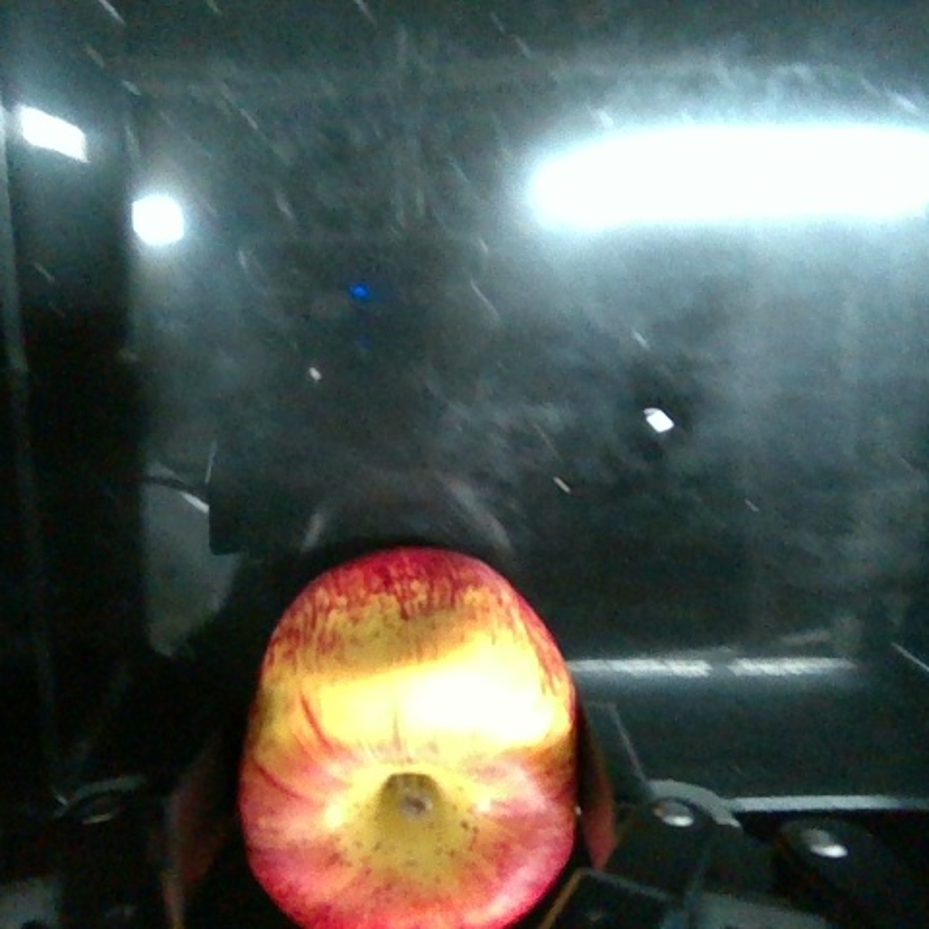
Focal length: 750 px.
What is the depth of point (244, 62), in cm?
15.3
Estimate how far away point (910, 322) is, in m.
0.18
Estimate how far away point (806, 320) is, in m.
0.18
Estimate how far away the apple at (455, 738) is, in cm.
13.7
